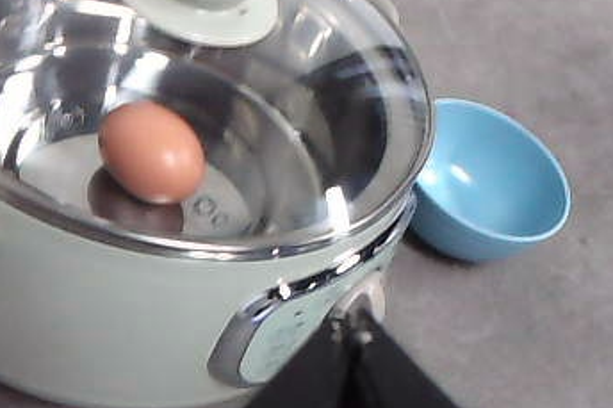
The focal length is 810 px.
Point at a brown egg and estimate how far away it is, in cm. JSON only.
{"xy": [154, 152], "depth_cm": 38.1}
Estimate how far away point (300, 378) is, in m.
0.104
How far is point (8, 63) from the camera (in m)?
0.396
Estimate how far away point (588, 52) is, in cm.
77.9
